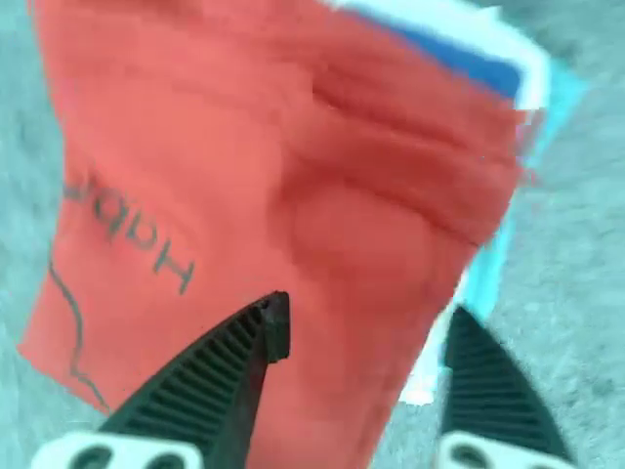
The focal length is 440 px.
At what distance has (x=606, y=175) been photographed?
218 millimetres

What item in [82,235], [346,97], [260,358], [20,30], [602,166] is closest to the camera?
[260,358]

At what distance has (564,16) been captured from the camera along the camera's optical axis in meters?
0.195

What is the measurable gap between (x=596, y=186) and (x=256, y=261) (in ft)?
0.573

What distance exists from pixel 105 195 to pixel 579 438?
28.8 centimetres

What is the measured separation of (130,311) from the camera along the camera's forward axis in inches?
6.68

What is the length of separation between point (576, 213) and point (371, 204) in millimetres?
135

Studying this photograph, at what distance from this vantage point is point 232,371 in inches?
3.77

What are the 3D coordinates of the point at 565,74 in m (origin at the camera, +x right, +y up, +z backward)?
(0.098, 0.065, -0.178)

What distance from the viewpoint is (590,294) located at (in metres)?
0.237

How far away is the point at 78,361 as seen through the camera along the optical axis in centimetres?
17.3

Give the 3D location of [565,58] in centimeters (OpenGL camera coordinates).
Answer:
(11.1, 8.0, -20.0)

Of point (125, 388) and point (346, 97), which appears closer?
point (346, 97)

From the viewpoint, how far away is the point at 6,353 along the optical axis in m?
0.233

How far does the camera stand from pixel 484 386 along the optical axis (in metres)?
0.091

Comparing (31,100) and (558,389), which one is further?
(558,389)

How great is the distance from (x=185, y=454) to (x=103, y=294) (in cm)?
11.8
